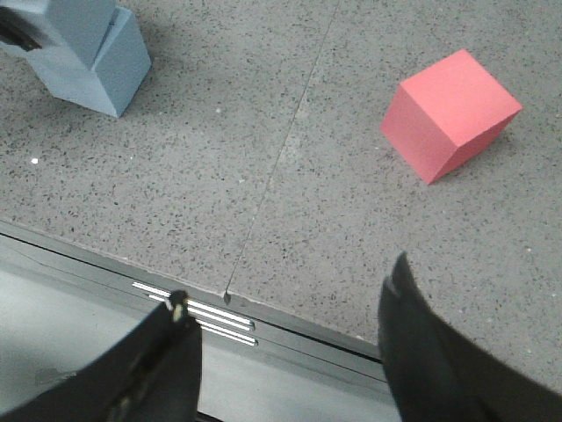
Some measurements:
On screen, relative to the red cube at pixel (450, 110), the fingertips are lower.
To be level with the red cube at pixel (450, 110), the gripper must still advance 0.202 m.
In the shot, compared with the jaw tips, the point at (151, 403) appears lower.
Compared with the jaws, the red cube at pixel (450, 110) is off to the right.
